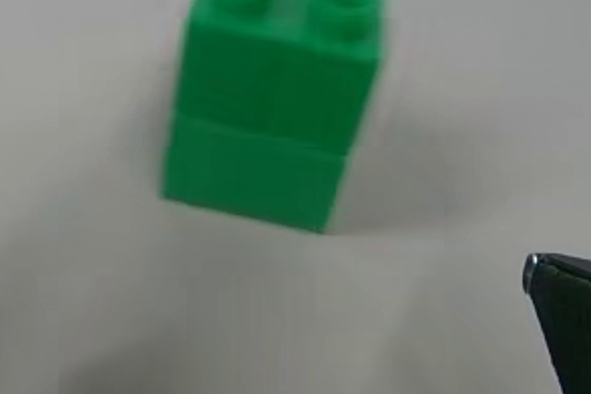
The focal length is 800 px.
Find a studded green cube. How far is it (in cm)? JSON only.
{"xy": [276, 77], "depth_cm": 13.0}
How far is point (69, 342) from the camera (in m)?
0.119
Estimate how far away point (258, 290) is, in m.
0.134
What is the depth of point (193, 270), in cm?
13.5
